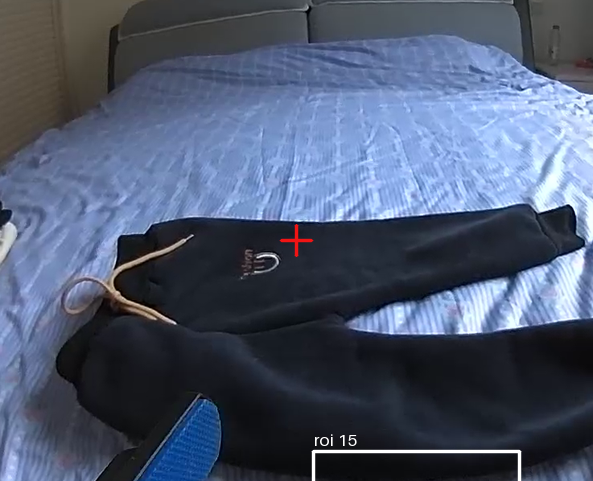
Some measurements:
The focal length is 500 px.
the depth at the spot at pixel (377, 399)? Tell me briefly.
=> About 35.1 centimeters from the camera.
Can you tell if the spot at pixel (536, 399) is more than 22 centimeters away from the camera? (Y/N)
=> Y
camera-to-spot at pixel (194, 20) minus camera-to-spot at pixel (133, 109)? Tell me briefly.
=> Looks like 51.6 centimeters.
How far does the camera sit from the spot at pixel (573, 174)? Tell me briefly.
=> The depth is 66.2 centimeters.
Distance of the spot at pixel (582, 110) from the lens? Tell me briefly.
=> Maybe 103.6 centimeters.
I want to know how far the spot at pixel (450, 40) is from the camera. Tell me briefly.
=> It's 169.5 centimeters away.
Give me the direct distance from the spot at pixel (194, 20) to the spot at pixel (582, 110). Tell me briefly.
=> approx 165.2 centimeters
